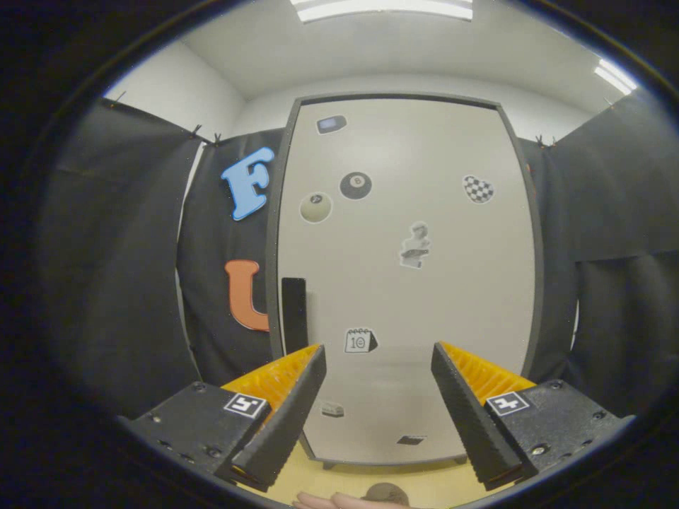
<question>If I drew a straight line from the black vertical handle at x=294, y=315 to the shoe cabinet at x=407, y=283, how long would it be? In mm, please. Number only.</question>
<answer>144</answer>
<question>Determine the distance from the spot at pixel x=228, y=280 to the spot at pixel x=319, y=303. In mm, please. Number only.</question>
<answer>741</answer>
<question>depth of the shoe cabinet at x=407, y=283
In mm, please. Number only.</question>
<answer>266</answer>
<question>Estimate the real-world distance between the spot at pixel x=267, y=343 and the spot at pixel x=491, y=285. In mm, please. Number only.</question>
<answer>816</answer>
<question>How far are the spot at pixel x=237, y=268 and the spot at pixel x=326, y=428 from each other? In mm, please. Number only.</question>
<answer>763</answer>
<question>Tell me the distance from the viewpoint to the black vertical handle at x=294, y=315. In mm, please. Number only.</question>
<answer>269</answer>
<question>Range to the spot at pixel x=237, y=268? In mm, please. Number only.</question>
<answer>881</answer>
<question>Work out how far the spot at pixel x=326, y=428 is from the camera's viewpoint. In mm, please. Number only.</question>
<answer>277</answer>
